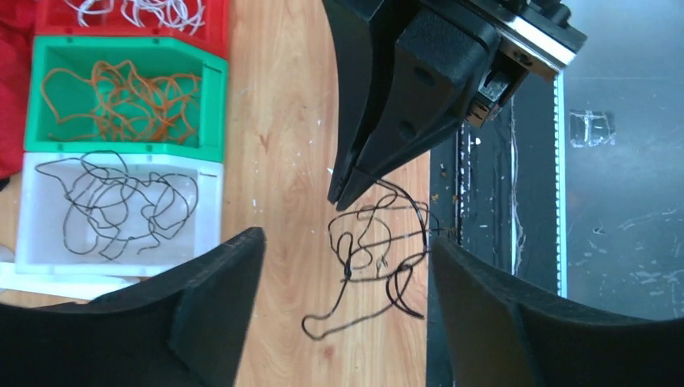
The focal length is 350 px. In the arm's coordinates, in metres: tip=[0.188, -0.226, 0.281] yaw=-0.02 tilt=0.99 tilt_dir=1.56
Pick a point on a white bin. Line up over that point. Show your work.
White bin: pixel (29, 258)
Going straight down, the gripper lands at: (353, 238)
Gap right in the picture ≈ -0.315 m
Gap up in the picture ≈ -0.025 m
Picture right, in the arm's axes = (cos(yaw), sin(yaw)) = (cos(-0.02), sin(-0.02)) = (1.000, -0.020)
Picture up, in the arm's axes = (-sin(yaw), cos(yaw)) = (0.020, 1.000)
Move = gap right · picture right + gap up · picture up = -0.315 · (1.000, -0.020) + (-0.025) · (0.020, 1.000) = (-0.316, -0.019) m
Target = tip + move = (0.188, -0.226) + (-0.316, -0.019) = (-0.128, -0.245) m
Length of the move = √((-0.316)² + (-0.019)²) = 0.317 m
Lined up to begin with (within 0.02 m)? 0.317 ≥ 0.02, so no
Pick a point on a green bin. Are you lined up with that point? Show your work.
Green bin: pixel (210, 113)
Going straight down, the gripper lands at: (353, 238)
Gap right in the picture ≈ -0.160 m
Gap up in the picture ≈ 0.135 m
Picture right, in the arm's axes = (cos(yaw), sin(yaw)) = (cos(-0.02), sin(-0.02)) = (1.000, -0.020)
Picture up, in the arm's axes = (-sin(yaw), cos(yaw)) = (0.020, 1.000)
Move = gap right · picture right + gap up · picture up = -0.160 · (1.000, -0.020) + 0.135 · (0.020, 1.000) = (-0.157, 0.138) m
Target = tip + move = (0.188, -0.226) + (-0.157, 0.138) = (0.031, -0.088) m
Length of the move = √((-0.157)² + 0.138²) = 0.209 m
Lined up (within 0.02 m)? 0.209 ≥ 0.02, so no
